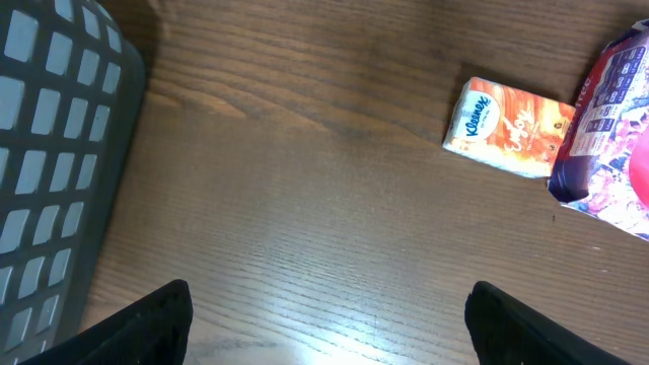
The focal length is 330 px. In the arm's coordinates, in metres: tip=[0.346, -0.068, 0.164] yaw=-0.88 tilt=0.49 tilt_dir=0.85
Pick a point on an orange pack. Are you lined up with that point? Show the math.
Orange pack: at (510, 125)
Spot straight below the gripper: (342, 230)
Gap right in the picture: about 0.118 m
Gap up in the picture: about 0.080 m
Picture right, in the arm's axes = (cos(yaw), sin(yaw)) = (cos(-0.88), sin(-0.88)) = (0.637, -0.771)
Picture up, in the arm's axes = (-sin(yaw), cos(yaw)) = (0.771, 0.637)
Move = gap right * picture right + gap up * picture up = 0.118 * (0.637, -0.771) + 0.080 * (0.771, 0.637) = (0.137, -0.040) m
New position = tip + move = (0.346, -0.068) + (0.137, -0.040) = (0.483, -0.108) m
Length of the move = sqrt(0.137^2 + (-0.040)^2) = 0.143 m
Lined up (within 0.02 m)? 0.143 >= 0.02, so no
